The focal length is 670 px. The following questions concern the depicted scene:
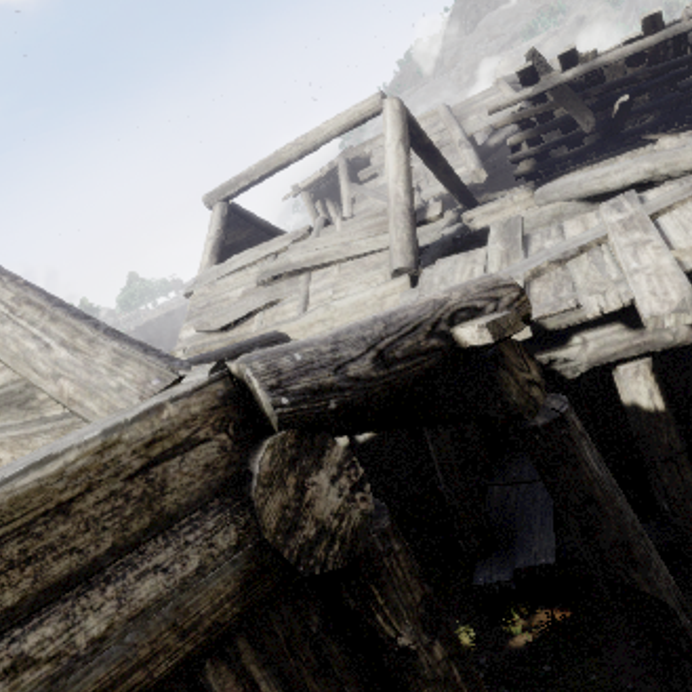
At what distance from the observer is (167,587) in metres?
2.34

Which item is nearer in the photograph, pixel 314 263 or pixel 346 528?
pixel 346 528

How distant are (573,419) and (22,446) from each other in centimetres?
335

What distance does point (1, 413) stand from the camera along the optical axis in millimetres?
4163

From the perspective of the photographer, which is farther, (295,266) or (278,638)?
(295,266)

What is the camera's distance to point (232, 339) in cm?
1140

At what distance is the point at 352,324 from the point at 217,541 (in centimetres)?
134

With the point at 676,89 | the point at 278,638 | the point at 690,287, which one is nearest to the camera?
the point at 278,638

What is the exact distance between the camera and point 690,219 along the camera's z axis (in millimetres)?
7658

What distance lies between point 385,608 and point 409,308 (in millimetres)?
1505

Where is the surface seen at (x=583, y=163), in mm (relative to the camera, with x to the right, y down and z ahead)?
(5860, -4617, 16636)

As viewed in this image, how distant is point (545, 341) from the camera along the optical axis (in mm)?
7613

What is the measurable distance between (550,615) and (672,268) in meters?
4.17

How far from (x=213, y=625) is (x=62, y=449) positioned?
80cm

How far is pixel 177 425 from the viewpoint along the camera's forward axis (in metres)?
2.55

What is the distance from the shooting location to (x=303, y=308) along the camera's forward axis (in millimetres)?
11081

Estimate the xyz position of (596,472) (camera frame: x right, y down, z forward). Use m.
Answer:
(1.58, 0.77, 4.59)

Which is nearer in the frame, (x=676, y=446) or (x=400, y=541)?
(x=400, y=541)

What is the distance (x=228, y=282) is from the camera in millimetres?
12824

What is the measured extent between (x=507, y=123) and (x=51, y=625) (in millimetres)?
14289

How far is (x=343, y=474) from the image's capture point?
2910 millimetres

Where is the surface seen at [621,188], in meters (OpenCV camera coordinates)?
(4.12, -2.43, 10.18)

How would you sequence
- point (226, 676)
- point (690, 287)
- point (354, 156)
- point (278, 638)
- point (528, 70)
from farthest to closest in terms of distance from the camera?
1. point (354, 156)
2. point (528, 70)
3. point (690, 287)
4. point (278, 638)
5. point (226, 676)
